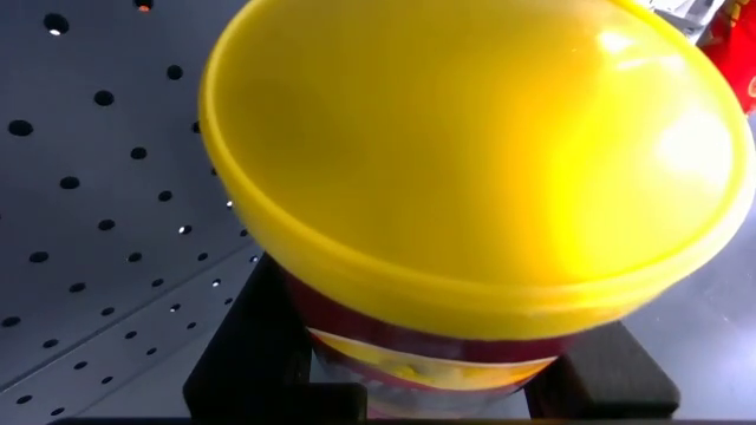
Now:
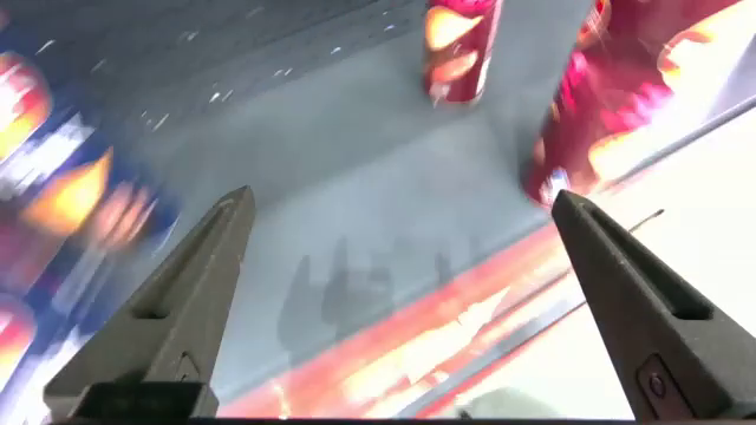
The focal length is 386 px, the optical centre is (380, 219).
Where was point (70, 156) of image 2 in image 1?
out of view
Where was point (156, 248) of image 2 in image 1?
out of view
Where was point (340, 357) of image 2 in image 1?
out of view
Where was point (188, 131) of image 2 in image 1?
out of view
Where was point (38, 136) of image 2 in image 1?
out of view
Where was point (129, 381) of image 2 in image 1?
on the gripper
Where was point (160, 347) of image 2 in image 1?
on the gripper
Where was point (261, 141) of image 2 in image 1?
out of view
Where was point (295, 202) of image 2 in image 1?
out of view
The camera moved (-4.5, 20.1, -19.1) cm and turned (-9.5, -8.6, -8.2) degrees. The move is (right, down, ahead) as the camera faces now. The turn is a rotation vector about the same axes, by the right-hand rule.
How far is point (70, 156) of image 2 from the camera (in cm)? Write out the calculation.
Match in image 1: out of view, so can't triangulate
Estimated depth ≈ 24.2 cm
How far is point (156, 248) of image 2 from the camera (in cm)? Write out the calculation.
Match in image 1: out of view, so can't triangulate
Estimated depth ≈ 33.0 cm
